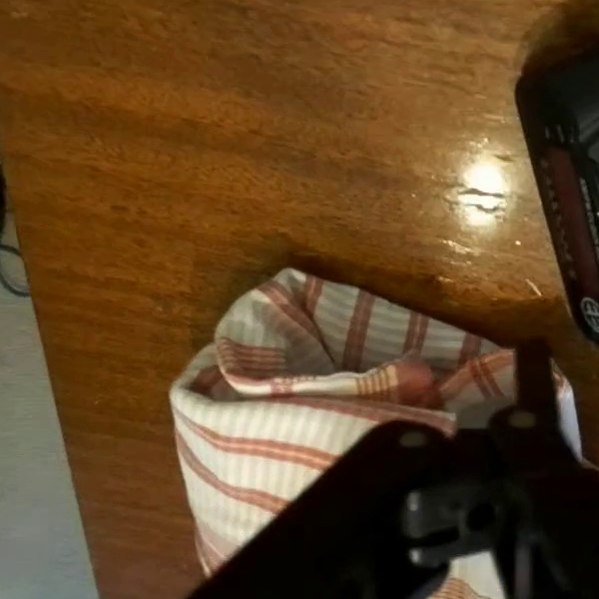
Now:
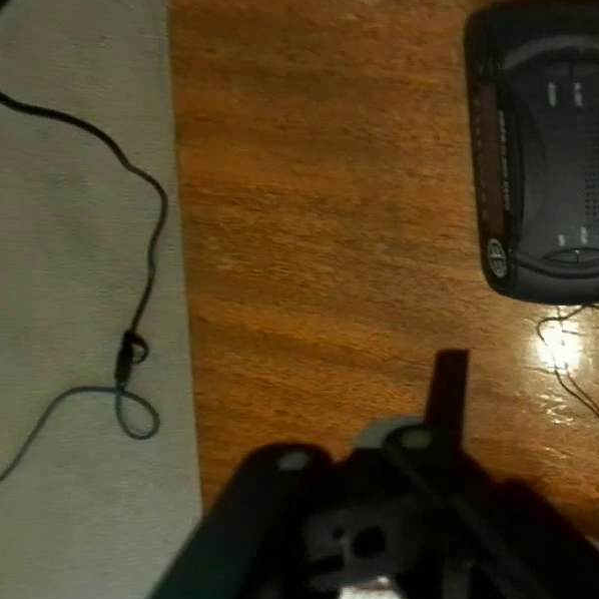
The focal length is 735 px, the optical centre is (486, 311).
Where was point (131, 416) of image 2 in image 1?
[11, 271]
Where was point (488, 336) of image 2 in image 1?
[363, 102]
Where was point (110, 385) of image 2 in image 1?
out of view
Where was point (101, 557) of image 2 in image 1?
out of view
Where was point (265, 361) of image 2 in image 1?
[90, 142]
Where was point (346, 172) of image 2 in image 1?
out of view
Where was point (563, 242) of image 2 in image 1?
moved
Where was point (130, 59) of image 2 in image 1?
out of view
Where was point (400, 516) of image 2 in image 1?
on the gripper
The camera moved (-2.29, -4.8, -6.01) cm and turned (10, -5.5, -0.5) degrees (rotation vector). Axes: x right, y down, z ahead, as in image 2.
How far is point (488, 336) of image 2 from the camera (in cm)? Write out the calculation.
Same point in image 1: (363, 102)
Lens distortion: small
Corrected for the turn = (363, 102) rotated by (-10, 5.5, 0.5) degrees = (439, 236)
Shift in y = 236 - 336 = -100 px
Pixels from centre = 236 - 311 = -75 px
Depth = (focal length × move down - pixels from centre × move ahead) / shift = (735 × (-4.8) - (-75) × (-6.01)) / (-100) = (-3528 - 450.75) / (-100) = -3978.75 / (-100) = 39.8 cm
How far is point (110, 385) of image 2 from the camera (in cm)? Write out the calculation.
Same point in image 1: out of view, so can't triangulate
Depth ≈ 146.9 cm
